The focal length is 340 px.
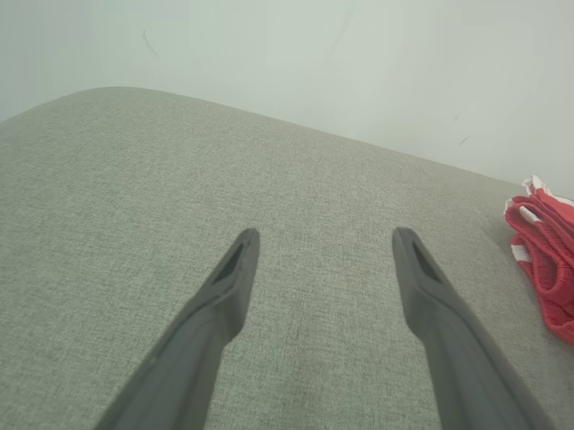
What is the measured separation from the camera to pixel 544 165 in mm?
598

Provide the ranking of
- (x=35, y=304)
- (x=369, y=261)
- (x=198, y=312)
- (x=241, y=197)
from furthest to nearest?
(x=241, y=197)
(x=369, y=261)
(x=35, y=304)
(x=198, y=312)

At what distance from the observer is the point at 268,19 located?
0.55 meters

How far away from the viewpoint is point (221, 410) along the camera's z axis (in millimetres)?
158

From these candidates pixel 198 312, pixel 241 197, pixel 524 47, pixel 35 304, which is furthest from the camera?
pixel 524 47

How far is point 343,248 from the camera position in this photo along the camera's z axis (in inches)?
9.67

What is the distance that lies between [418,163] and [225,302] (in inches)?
15.83

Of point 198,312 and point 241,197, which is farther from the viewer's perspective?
point 241,197

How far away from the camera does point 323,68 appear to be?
57.8 cm

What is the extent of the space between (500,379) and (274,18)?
23.98 inches

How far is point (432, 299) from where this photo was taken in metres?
0.07

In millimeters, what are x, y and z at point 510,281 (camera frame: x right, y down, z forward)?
(181, 54, 246)

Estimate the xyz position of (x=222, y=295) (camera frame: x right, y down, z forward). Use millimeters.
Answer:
(-16, 20, 83)

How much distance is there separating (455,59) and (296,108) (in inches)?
11.23

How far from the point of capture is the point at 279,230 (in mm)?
252

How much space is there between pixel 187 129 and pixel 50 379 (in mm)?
275

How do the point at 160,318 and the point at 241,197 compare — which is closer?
the point at 160,318

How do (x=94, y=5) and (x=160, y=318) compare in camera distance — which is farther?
(x=94, y=5)

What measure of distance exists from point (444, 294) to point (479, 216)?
29.4cm

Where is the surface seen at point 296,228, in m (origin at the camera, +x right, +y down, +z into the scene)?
(0.008, 0.011, 0.256)

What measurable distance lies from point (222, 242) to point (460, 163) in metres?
0.56

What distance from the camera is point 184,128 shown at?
1.236 ft

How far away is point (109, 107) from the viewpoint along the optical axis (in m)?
0.40
